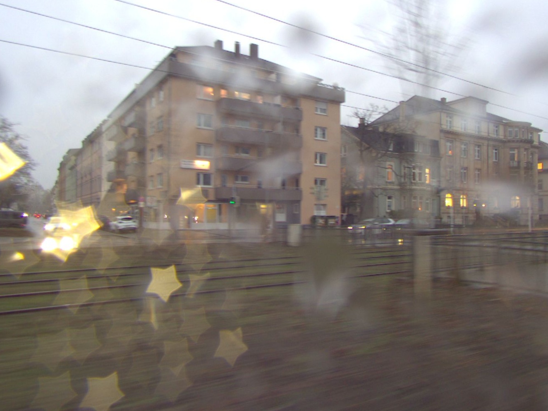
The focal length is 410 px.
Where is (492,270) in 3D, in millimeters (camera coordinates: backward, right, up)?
(-8013, 4218, -1208)

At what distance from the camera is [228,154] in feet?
129

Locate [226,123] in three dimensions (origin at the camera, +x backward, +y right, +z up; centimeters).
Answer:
(-4093, -481, 792)

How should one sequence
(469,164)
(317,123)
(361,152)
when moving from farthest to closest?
(469,164), (361,152), (317,123)

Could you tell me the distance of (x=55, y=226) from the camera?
107 feet

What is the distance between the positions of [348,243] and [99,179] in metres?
57.9

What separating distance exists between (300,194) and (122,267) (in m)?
33.3

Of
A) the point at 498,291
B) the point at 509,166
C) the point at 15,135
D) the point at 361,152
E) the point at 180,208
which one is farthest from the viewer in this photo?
the point at 509,166

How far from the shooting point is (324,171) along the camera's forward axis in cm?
4602

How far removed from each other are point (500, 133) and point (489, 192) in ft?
33.9

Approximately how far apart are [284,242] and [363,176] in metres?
30.2

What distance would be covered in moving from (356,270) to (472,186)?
197 feet

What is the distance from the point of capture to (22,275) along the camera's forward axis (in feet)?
32.3

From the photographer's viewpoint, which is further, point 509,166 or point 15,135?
point 509,166

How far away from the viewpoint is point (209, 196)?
39629 mm

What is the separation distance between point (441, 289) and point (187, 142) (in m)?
33.5

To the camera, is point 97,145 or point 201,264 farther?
point 97,145

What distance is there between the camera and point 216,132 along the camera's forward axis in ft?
129

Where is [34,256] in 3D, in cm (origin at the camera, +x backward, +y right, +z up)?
(-1342, -804, -164)

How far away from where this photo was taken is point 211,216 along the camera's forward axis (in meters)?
40.1

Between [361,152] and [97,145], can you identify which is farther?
[97,145]

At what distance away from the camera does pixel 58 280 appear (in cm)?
911

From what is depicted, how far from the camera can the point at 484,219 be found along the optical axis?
2439 inches
